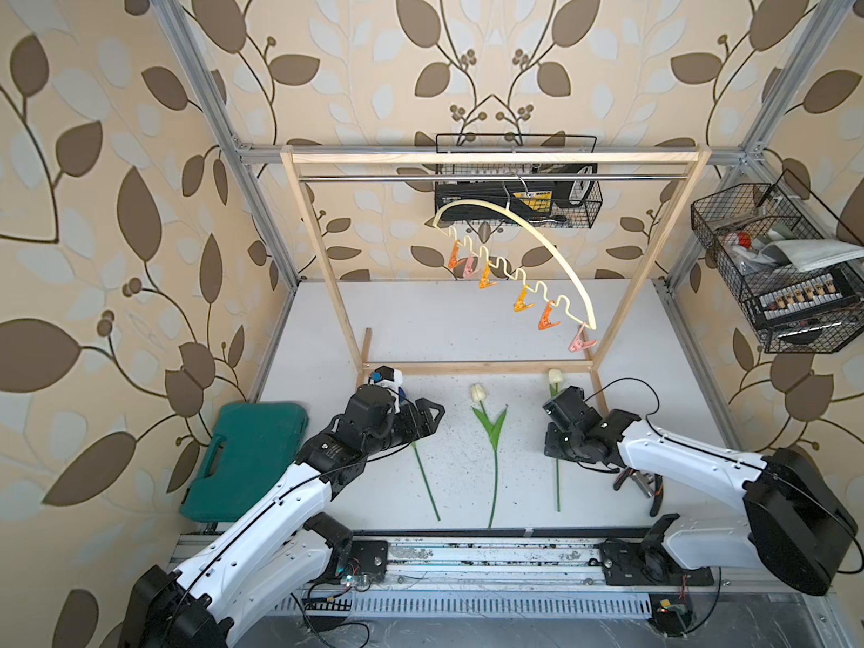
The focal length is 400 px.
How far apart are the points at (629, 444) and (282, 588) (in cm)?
52.9
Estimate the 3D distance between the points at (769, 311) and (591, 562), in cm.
56.8
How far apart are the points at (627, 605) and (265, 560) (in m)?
0.628
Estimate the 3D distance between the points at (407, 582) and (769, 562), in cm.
57.0
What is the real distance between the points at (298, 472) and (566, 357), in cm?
73.8
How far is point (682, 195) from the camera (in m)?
0.608
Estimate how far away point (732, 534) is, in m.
0.519
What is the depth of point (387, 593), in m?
0.724
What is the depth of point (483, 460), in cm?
88.4
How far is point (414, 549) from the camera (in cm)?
77.2
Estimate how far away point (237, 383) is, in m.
0.986
